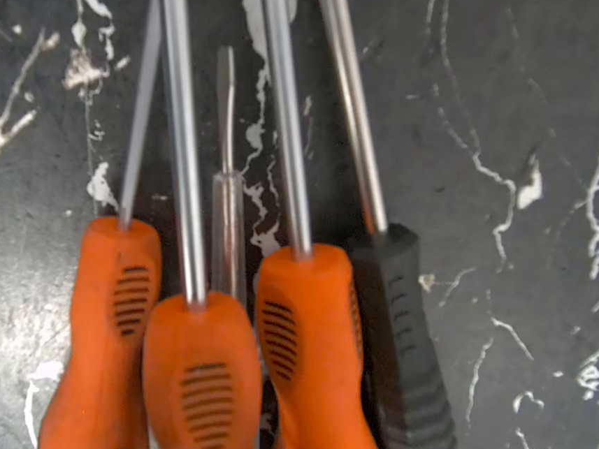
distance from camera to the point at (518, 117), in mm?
114 millimeters from the camera.

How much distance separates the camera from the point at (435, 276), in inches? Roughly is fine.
Somewhere near 5 inches.

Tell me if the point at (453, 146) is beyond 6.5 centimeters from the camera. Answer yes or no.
yes

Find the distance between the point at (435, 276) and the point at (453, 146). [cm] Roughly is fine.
My estimate is 3 centimeters.

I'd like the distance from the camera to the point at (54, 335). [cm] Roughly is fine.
The point at (54, 335) sits about 11 centimeters away.

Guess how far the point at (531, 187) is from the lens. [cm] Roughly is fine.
Its depth is about 12 centimeters.

